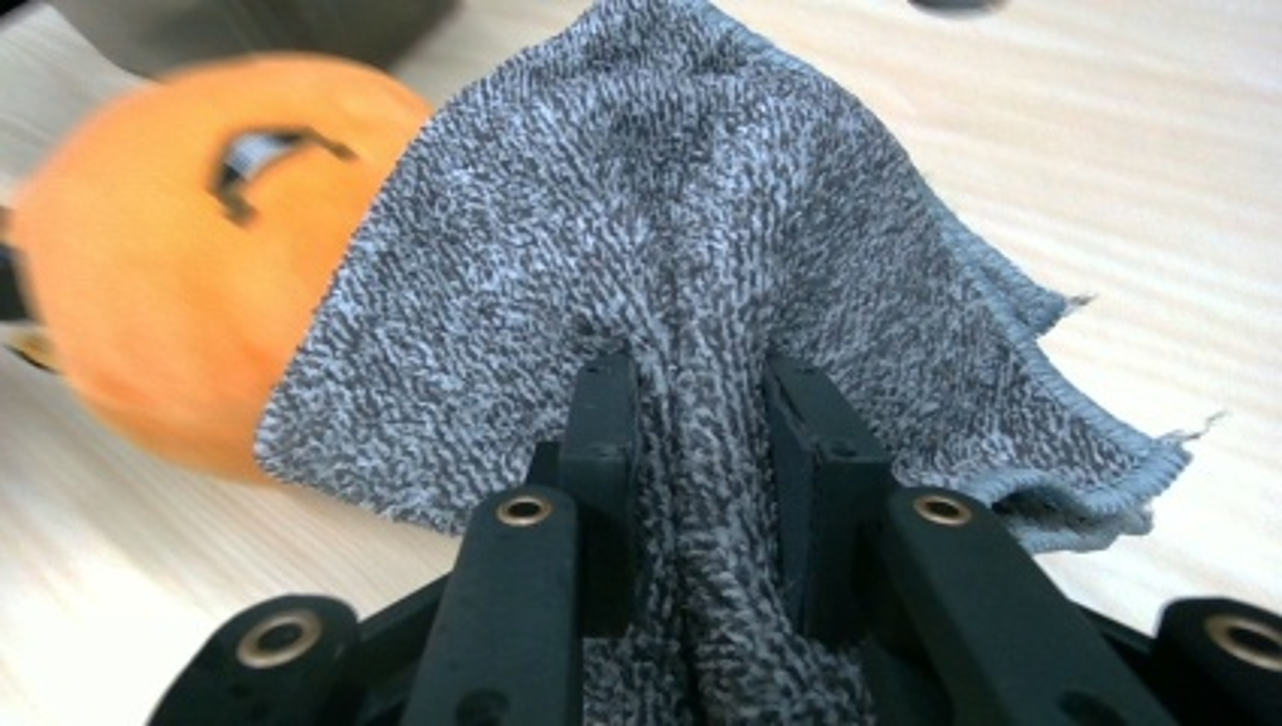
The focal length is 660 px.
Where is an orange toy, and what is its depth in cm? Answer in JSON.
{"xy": [188, 213], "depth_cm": 16.1}
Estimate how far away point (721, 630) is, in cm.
7.9
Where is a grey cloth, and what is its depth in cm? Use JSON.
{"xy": [657, 204], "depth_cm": 11.2}
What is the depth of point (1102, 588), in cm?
16.7
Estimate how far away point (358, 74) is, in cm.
19.7
